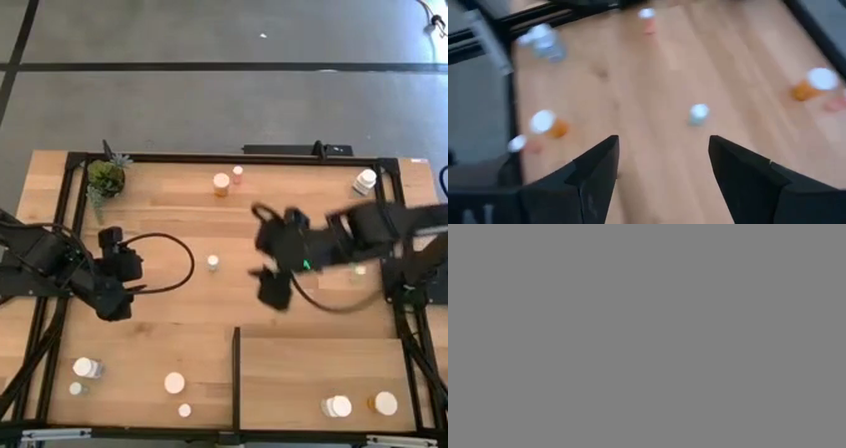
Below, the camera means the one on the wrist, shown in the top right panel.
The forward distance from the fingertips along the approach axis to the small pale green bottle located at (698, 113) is 0.254 m.
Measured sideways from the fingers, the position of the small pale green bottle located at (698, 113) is 0.083 m right.
